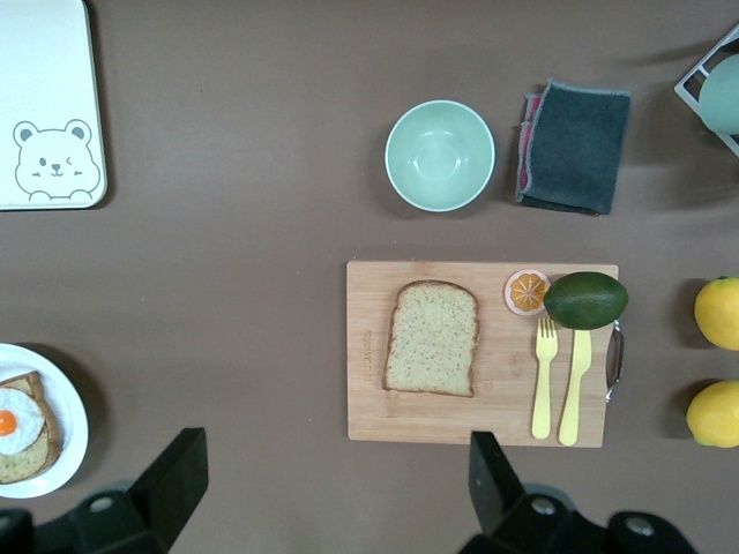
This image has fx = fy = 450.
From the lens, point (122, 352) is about 61.5cm away.
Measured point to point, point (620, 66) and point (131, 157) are 60.9cm apart.
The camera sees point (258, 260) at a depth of 58.1cm.
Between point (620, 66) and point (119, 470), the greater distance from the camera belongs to point (119, 470).
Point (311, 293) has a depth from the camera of 58.2cm.
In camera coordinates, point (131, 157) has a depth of 57.2cm.
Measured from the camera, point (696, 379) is 56.2cm away.
